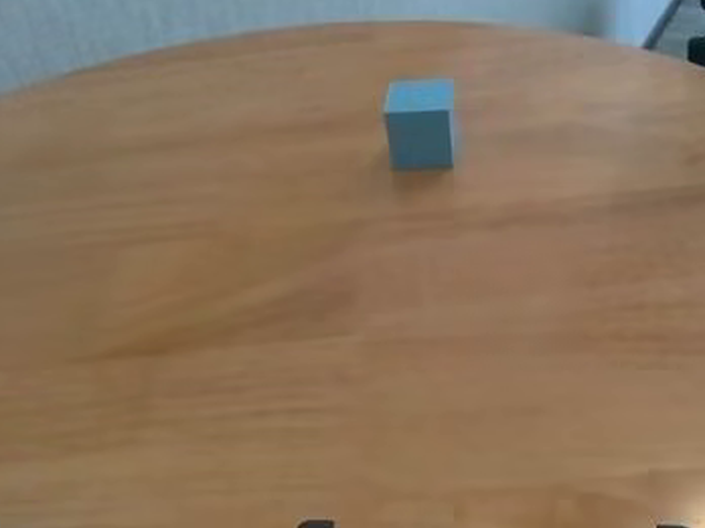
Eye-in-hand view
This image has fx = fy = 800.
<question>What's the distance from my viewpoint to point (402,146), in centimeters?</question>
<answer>37.8cm, roughly.</answer>
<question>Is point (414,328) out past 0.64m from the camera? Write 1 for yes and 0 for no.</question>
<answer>0</answer>
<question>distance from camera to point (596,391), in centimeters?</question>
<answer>It's 25.4cm away.</answer>
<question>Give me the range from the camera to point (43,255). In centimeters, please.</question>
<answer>Roughly 37.5cm from the viewpoint.</answer>
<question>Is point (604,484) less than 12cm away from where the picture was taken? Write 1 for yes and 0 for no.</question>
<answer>0</answer>
